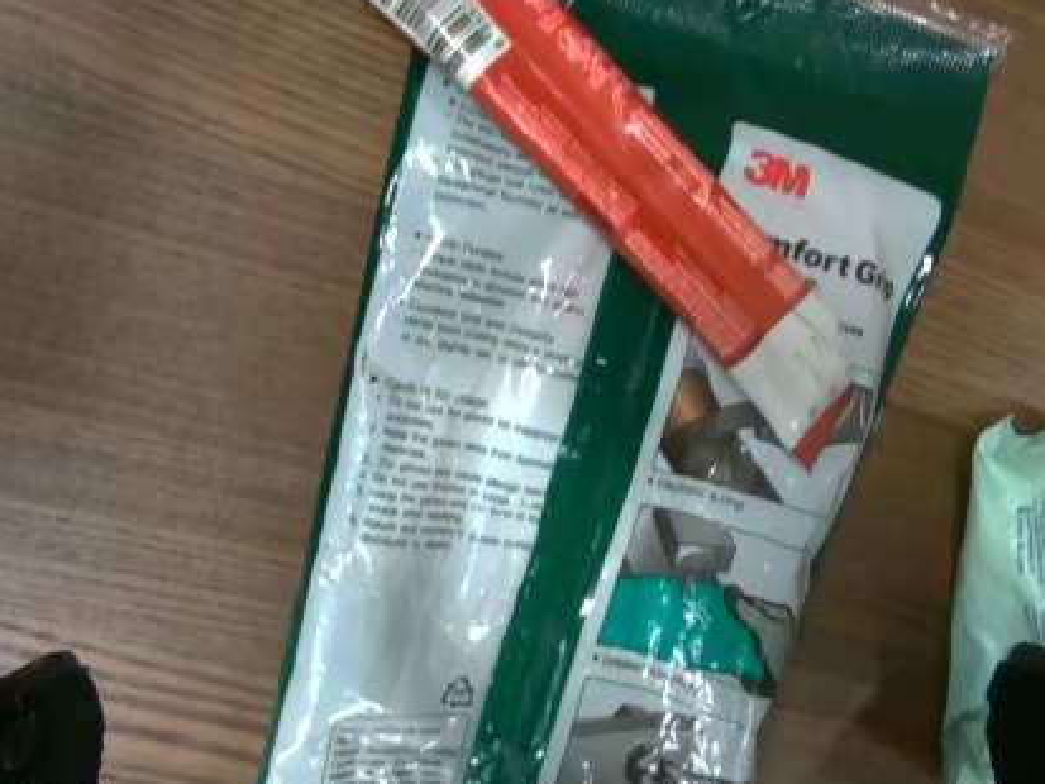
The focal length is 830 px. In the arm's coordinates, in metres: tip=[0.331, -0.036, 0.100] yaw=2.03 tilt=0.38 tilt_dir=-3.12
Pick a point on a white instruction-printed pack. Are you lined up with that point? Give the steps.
White instruction-printed pack: at (575, 519)
Spot straight below the gripper: (487, 502)
Error right in the picture ≈ 0.021 m
Error up in the picture ≈ -0.005 m
Picture right, in the arm's axes = (cos(yaw), sin(yaw)) = (cos(2.03), sin(2.03)) = (-0.443, 0.896)
Picture up, in the arm's axes = (-sin(yaw), cos(yaw)) = (-0.896, -0.443)
Move = error right · picture right + error up · picture up = 0.021 · (-0.443, 0.896) + (-0.005) · (-0.896, -0.443) = (-0.005, 0.021) m
New position = tip + move = (0.331, -0.036) + (-0.005, 0.021) = (0.326, -0.015) m
Length of the move = √((-0.005)² + 0.021²) = 0.022 m
Lined up (within 0.02 m)? 0.022 ≥ 0.02, so no
